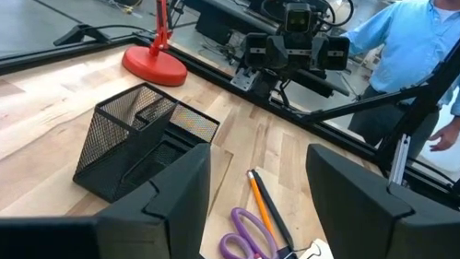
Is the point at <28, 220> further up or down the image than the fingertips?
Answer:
The point at <28, 220> is further down in the image.
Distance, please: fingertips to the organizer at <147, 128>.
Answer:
Distance from the claw tips to the organizer at <147, 128> is estimated at 275 millimetres.
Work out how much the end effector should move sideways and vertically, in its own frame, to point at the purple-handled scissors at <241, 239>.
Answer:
The in-plane displacement from the gripper axis to the purple-handled scissors at <241, 239> amounts to 1 millimetre to the left and 212 millimetres down.
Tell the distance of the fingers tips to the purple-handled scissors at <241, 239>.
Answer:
The straight-line distance between the gripper tips and the purple-handled scissors at <241, 239> is 277 millimetres.
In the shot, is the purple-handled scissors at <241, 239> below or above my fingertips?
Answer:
The purple-handled scissors at <241, 239> appears below the fingertips in the shot.
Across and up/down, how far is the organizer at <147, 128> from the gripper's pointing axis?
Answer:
The in-plane displacement from the gripper axis to the organizer at <147, 128> amounts to 114 millimetres left and 95 millimetres down.
